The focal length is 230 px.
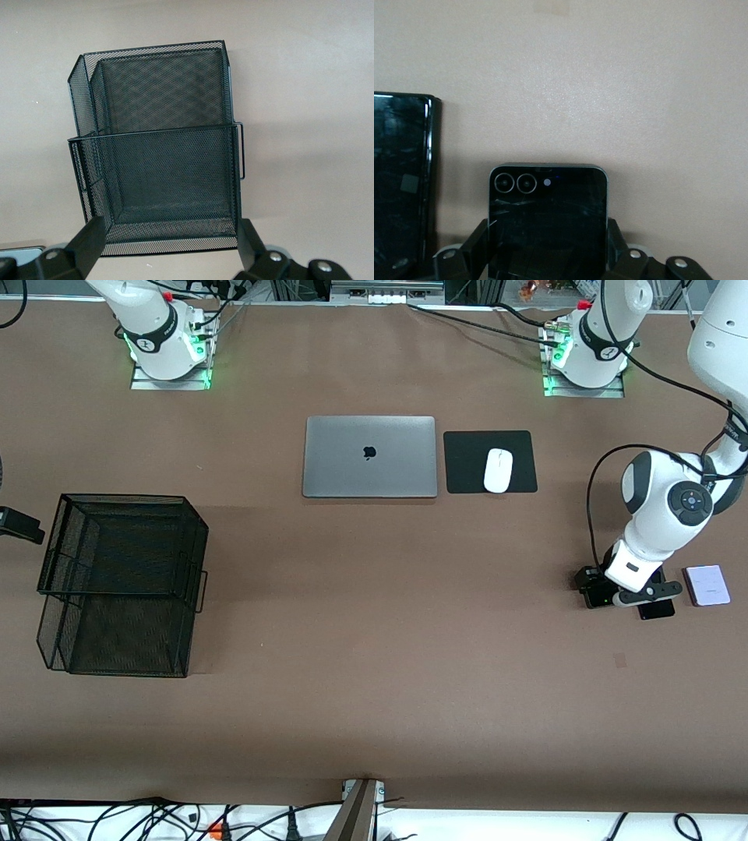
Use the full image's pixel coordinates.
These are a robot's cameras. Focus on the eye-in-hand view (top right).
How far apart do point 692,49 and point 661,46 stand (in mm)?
21

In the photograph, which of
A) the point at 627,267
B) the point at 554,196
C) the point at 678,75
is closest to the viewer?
the point at 627,267

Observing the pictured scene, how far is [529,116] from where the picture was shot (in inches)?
5.86

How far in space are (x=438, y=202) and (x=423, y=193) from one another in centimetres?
1.6

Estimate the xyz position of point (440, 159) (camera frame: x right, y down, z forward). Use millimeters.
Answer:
(-81, 11, 148)

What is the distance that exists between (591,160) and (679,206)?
0.07 meters

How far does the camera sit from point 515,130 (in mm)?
149

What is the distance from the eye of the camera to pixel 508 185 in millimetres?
130

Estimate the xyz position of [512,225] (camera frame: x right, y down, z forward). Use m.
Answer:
(-0.029, 0.048, 0.130)

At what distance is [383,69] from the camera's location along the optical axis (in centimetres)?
14.6

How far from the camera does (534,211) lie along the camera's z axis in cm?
13.0

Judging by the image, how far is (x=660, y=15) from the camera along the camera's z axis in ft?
0.49

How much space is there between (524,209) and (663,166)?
0.10 m

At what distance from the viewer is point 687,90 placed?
151mm

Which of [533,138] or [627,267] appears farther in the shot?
[533,138]

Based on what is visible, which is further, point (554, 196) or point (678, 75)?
point (678, 75)

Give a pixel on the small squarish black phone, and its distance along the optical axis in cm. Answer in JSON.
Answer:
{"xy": [548, 224], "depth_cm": 13.0}

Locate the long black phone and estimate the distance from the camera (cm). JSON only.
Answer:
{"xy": [402, 184], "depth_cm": 13.5}

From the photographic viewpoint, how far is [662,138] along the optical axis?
151 mm
